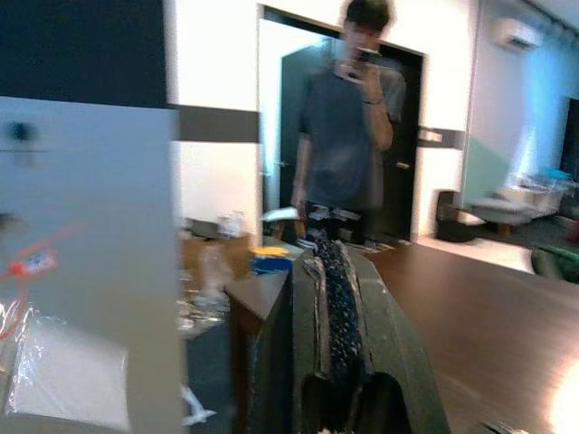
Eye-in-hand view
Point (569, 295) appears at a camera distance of 813 mm.
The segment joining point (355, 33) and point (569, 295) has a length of 1000 mm.
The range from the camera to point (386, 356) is 69 mm.
